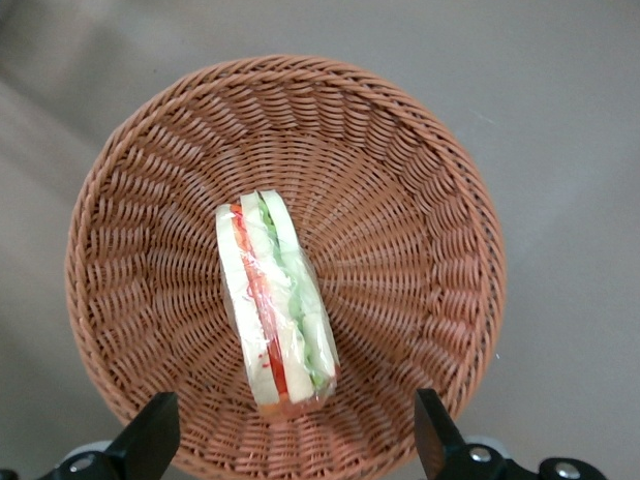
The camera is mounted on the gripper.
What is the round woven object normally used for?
Holding or carrying things
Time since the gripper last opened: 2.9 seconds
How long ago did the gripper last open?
2.9 seconds ago
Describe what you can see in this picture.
A round, reddish-brown wicker basket sits on a plain grey surface, seen from above. Inside it is a sandwich in clear wrapping, with white bread and red and green layers. Two black gripper fingers reach in from the bottom edge.
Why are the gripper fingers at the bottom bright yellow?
They aren't yellow; they're black.
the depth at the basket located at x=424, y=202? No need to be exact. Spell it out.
twenty-nine centimetres
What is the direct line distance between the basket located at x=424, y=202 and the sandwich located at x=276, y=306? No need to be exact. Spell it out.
fourteen centimetres
